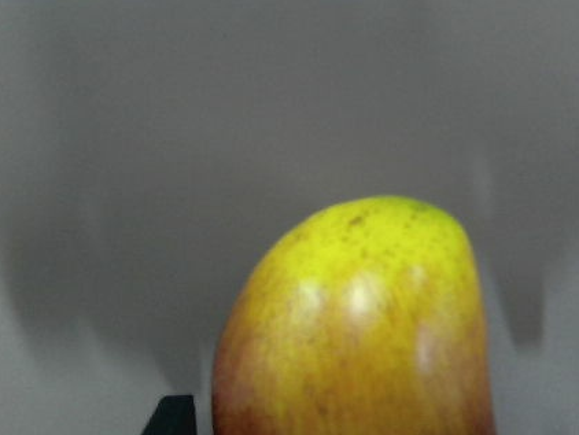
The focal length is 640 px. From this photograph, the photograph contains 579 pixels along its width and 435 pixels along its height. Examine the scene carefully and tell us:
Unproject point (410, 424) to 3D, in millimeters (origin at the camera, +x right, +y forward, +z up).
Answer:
(22, 118, -38)

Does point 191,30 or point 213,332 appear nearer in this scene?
point 191,30

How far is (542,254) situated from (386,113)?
5.7 cm

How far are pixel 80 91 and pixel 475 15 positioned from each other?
0.309 ft

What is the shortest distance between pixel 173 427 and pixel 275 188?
0.202 ft

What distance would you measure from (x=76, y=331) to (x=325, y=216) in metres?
0.08

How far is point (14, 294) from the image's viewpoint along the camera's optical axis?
0.544 ft

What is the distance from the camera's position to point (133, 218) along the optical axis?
16.1 cm

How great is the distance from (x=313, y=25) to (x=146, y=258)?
70 mm

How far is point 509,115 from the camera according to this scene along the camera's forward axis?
15.5cm

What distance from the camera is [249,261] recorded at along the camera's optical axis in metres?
0.16

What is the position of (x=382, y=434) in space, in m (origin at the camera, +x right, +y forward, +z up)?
(0.017, 0.118, -0.040)

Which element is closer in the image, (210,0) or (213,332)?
(210,0)

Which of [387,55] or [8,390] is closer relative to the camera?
[387,55]

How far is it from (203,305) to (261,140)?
0.04m

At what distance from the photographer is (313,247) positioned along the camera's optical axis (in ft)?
0.41

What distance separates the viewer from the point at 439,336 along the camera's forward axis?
119 mm

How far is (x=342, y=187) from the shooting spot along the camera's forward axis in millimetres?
159

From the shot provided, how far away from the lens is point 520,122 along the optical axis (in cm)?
15.5

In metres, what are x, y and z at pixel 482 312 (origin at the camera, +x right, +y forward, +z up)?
(0.040, 0.130, -0.019)

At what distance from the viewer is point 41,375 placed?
17.2 centimetres
